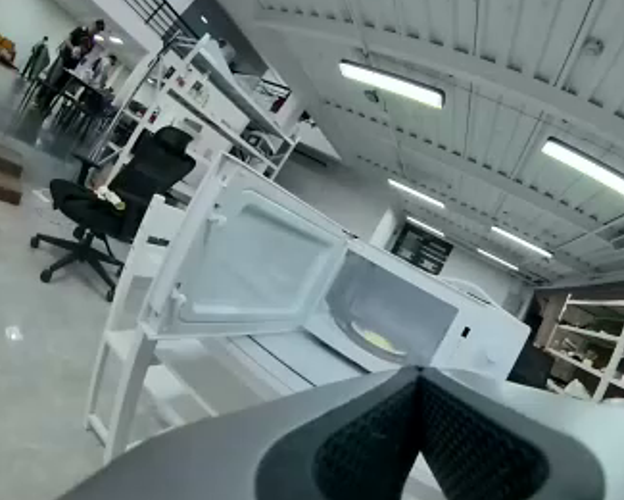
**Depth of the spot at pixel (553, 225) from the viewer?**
That's 3.10 m.

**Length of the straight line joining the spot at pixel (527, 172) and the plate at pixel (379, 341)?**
About 3.38 m apart.

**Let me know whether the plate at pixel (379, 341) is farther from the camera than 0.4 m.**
yes

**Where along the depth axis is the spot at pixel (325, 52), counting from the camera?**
The camera is 3.09 m from the spot at pixel (325, 52).

